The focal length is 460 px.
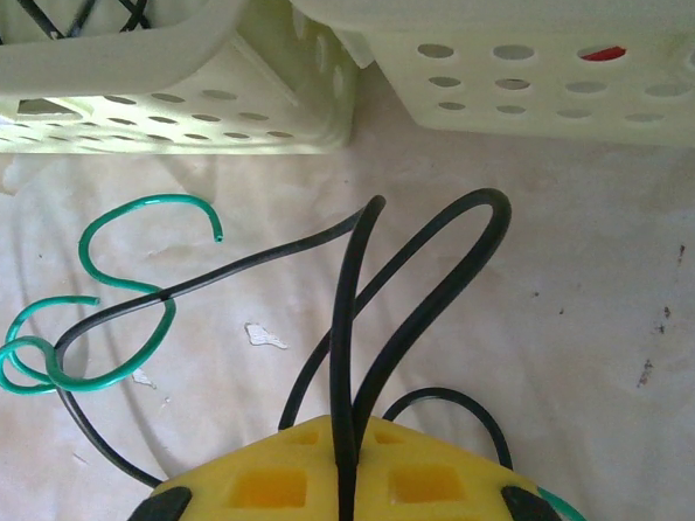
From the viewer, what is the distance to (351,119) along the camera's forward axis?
5.76 inches

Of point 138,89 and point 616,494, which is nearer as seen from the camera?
point 138,89

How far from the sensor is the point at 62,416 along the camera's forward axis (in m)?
0.178

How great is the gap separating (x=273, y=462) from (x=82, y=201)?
0.161 meters

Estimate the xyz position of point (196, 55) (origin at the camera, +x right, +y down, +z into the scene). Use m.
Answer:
(-0.024, -0.032, 0.072)

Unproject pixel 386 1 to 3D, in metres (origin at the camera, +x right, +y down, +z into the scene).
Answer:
(0.005, -0.035, 0.063)

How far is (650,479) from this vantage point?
11.7 centimetres

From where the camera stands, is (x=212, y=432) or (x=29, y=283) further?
(x=29, y=283)

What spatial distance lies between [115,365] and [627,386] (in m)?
0.171

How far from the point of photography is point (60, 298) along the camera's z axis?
182 mm

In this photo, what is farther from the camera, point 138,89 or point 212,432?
point 212,432

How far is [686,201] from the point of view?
12.1cm

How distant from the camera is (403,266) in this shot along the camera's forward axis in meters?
0.143

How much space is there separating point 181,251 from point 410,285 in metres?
0.085

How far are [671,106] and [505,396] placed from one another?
8.2cm

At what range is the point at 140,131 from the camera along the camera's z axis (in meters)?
0.142

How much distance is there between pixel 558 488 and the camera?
0.123 m
